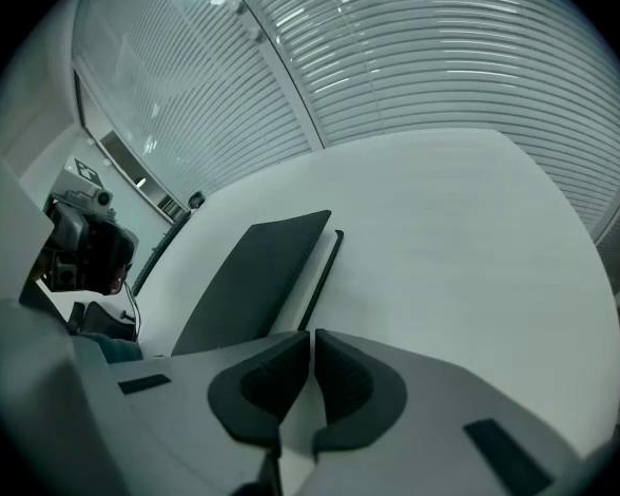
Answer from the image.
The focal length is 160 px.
Q1. Which is at less depth: the point at 411,138 or the point at 251,180?
A1. the point at 411,138

Q2. What's the camera depth reading for the point at 452,213?
A2. 124mm

Q3. The point at 442,215 is how far from the camera?
A3. 128mm

